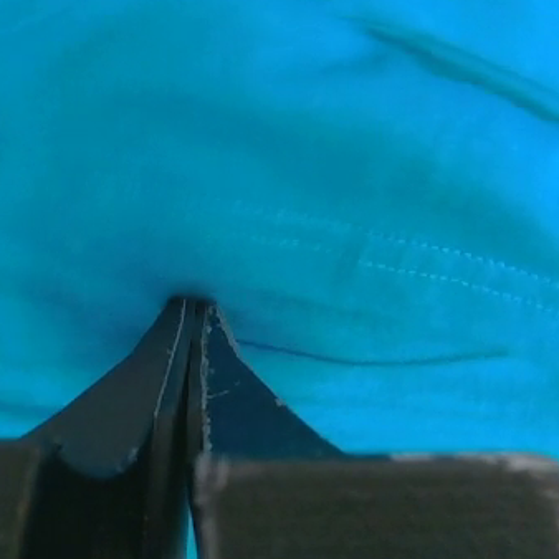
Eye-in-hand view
### Is the teal cloth @ (379, 76) less than 0.04 meters from the gripper's fingertips? Answer in JSON.
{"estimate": false}

